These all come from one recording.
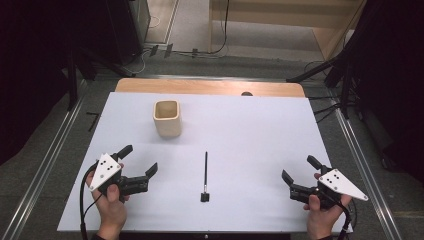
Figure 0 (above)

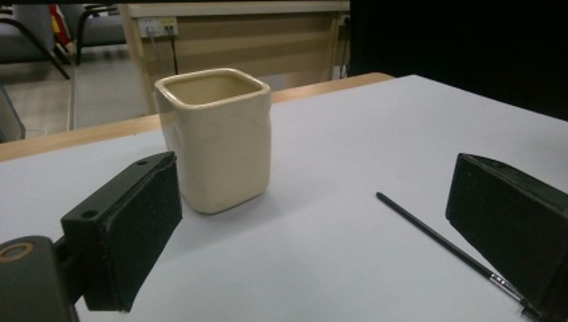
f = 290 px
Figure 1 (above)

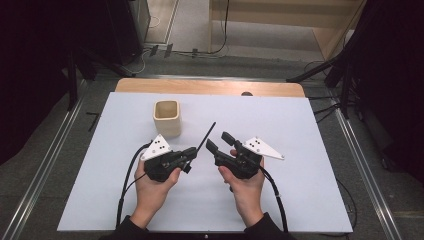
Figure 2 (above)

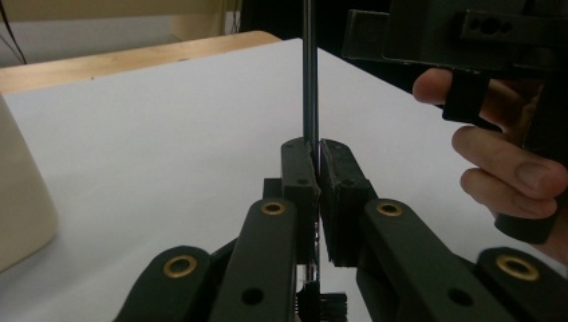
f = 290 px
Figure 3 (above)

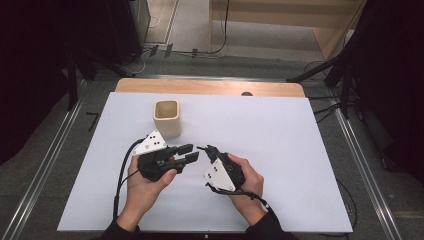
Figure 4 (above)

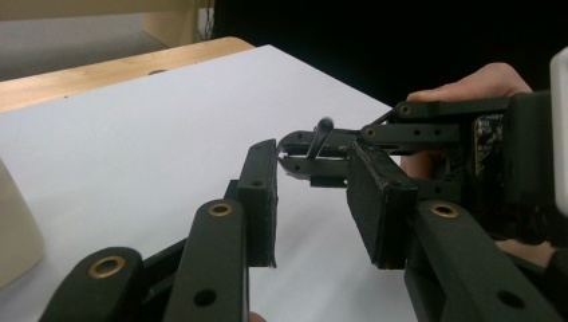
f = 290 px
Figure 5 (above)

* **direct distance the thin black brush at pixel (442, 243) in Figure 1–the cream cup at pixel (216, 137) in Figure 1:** 21 cm
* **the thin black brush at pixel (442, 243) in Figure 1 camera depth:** 24 cm
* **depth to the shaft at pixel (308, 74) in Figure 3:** 10 cm
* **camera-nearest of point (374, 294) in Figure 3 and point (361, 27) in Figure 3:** point (374, 294) in Figure 3
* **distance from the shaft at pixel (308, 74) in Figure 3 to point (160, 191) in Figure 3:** 19 cm
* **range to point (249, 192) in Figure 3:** 26 cm
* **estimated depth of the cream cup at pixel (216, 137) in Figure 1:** 22 cm
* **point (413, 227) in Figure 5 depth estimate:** 7 cm
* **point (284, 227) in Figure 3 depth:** 6 cm
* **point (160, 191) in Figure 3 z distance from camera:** 24 cm
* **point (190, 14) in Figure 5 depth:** 175 cm
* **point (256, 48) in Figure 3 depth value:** 51 cm
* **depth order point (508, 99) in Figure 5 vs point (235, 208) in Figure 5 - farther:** point (508, 99) in Figure 5
